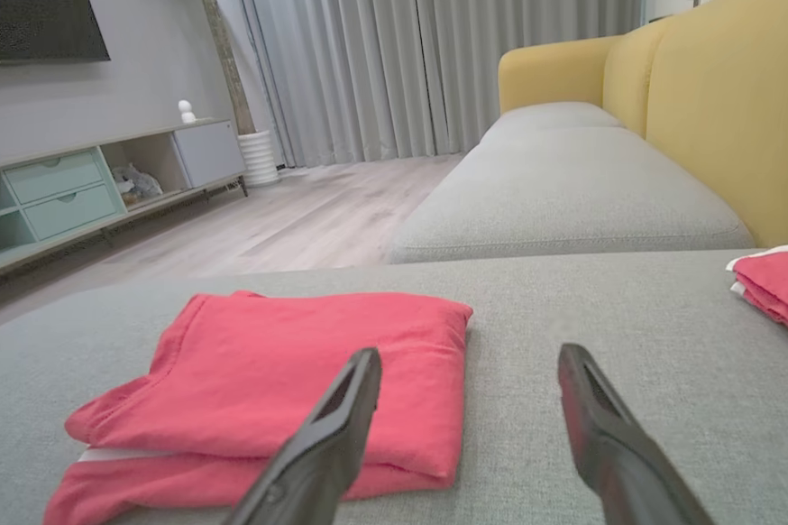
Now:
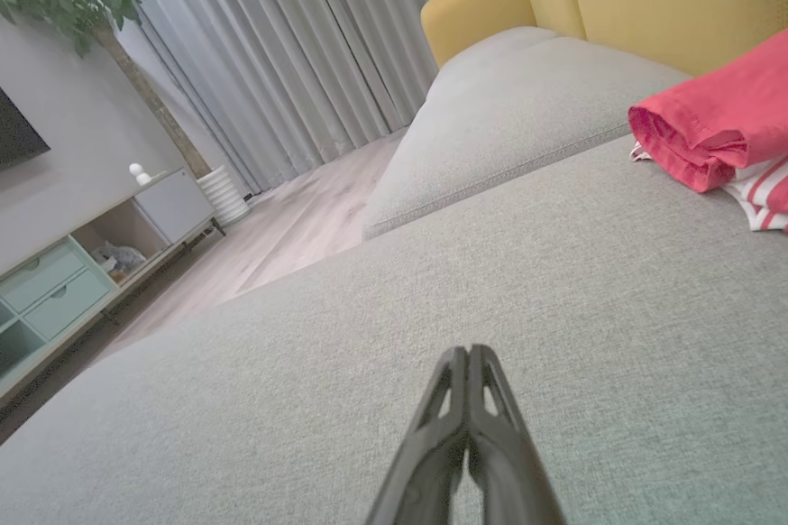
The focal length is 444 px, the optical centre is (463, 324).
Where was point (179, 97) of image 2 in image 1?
[249, 54]
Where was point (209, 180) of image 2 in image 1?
[250, 140]
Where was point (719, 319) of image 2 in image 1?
[719, 476]
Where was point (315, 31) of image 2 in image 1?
[397, 39]
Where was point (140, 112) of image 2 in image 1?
[207, 55]
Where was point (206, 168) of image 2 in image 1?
[252, 127]
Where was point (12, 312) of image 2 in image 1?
[14, 201]
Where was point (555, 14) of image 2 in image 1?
[623, 105]
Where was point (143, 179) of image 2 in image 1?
[188, 117]
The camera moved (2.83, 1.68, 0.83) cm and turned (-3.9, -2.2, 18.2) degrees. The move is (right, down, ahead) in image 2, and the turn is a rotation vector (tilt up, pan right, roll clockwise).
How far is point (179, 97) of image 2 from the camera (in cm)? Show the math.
In image 1: (249, 54)
Lens distortion: small
With the camera's turn undone = (249, 54) rotated by (3.9, 2.2, -18.2) degrees = (183, 98)
Parallax in x = 183 - 179 = 4 px, too small to triangulate
Depth by eye ≈ 347.3 cm
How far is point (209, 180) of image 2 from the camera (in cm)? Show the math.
In image 1: (250, 140)
Lens distortion: small
With the camera's turn undone = (250, 140) rotated by (3.9, 2.2, -18.2) degrees = (214, 183)
Parallax in x = 214 - 209 = 5 px, too small to triangulate
Depth by eye ≈ 306.5 cm
